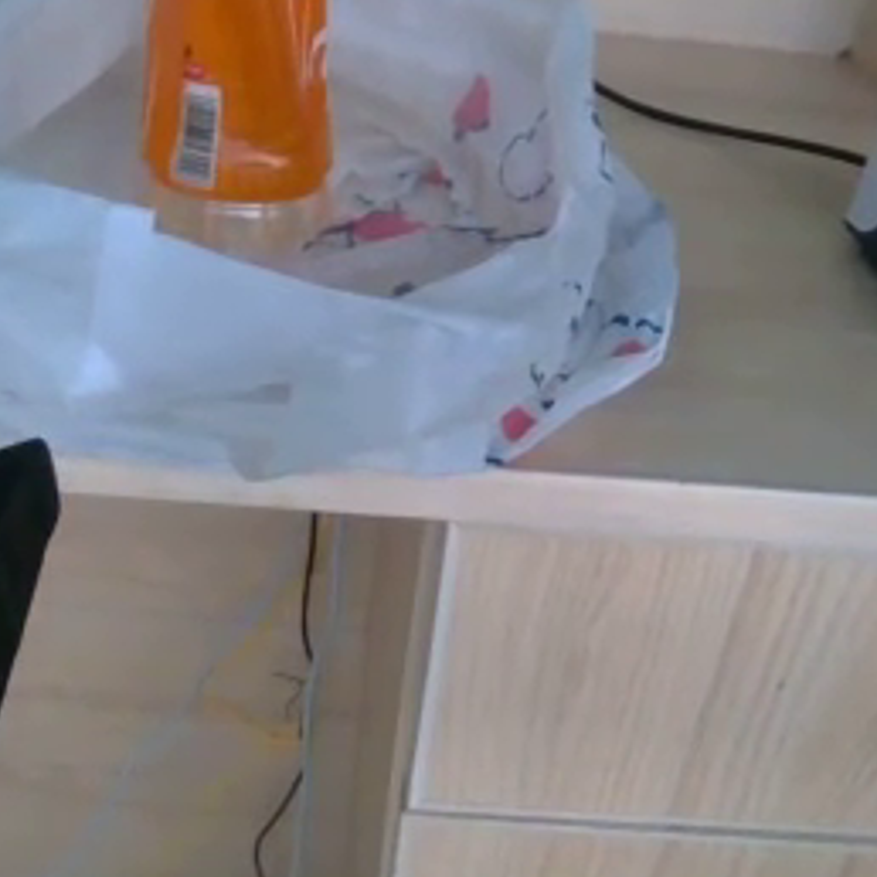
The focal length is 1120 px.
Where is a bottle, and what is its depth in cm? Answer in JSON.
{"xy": [239, 110], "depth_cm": 37.4}
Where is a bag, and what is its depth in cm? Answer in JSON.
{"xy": [457, 382], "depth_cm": 20.6}
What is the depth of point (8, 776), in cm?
108.4
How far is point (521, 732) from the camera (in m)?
0.37
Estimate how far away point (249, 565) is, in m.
0.91
